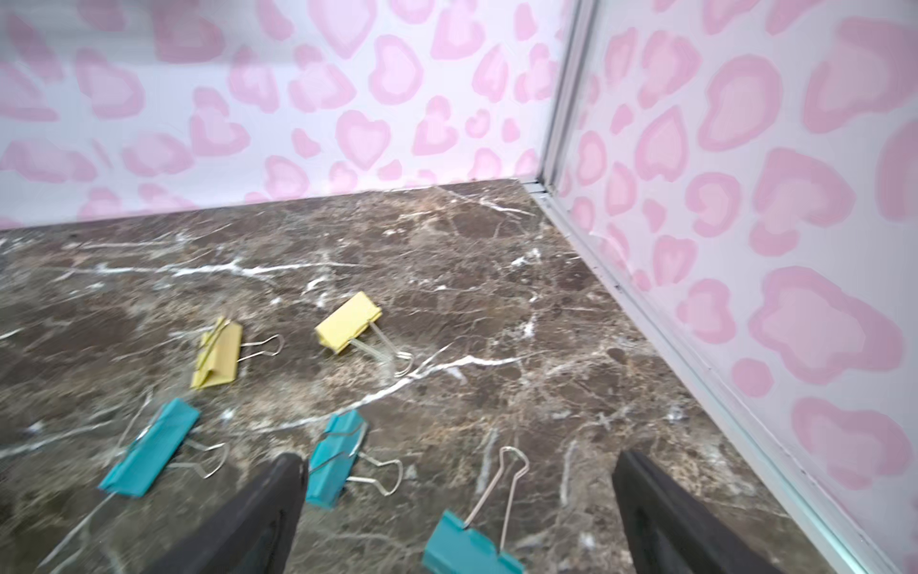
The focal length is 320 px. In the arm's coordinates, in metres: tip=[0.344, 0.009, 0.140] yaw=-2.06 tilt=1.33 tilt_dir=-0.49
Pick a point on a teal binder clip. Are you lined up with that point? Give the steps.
Teal binder clip: at (460, 551)
Going straight down, the gripper lands at: (453, 566)
Error right in the picture ≈ 0.004 m
Error up in the picture ≈ 0.008 m
Picture right, in the arm's axes = (cos(yaw), sin(yaw)) = (cos(-2.06), sin(-2.06)) = (-0.470, -0.883)
Picture up, in the arm's axes = (-sin(yaw), cos(yaw)) = (0.883, -0.470)
Move = error right × picture right + error up × picture up = 0.004 × (-0.470, -0.883) + 0.008 × (0.883, -0.470) = (0.005, -0.007) m
Target = tip + move = (0.344, 0.009) + (0.005, -0.007) = (0.349, 0.002) m
Length of the move = √(0.005² + (-0.007)²) = 0.009 m
Lined up (within 0.02 m)? 0.009 < 0.02, so yes
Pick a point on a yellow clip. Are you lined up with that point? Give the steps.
Yellow clip: at (349, 321)
Going straight down, the gripper lands at: (453, 566)
Error right in the picture ≈ -0.092 m
Error up in the picture ≈ 0.154 m
Picture right, in the arm's axes = (cos(yaw), sin(yaw)) = (cos(-2.06), sin(-2.06)) = (-0.470, -0.883)
Picture up, in the arm's axes = (-sin(yaw), cos(yaw)) = (0.883, -0.470)
Move = error right × picture right + error up × picture up = -0.092 × (-0.470, -0.883) + 0.154 × (0.883, -0.470) = (0.179, 0.009) m
Target = tip + move = (0.344, 0.009) + (0.179, 0.009) = (0.523, 0.018) m
Length of the move = √(0.179² + 0.009²) = 0.179 m
Lined up (within 0.02 m)? 0.179 ≥ 0.02, so no
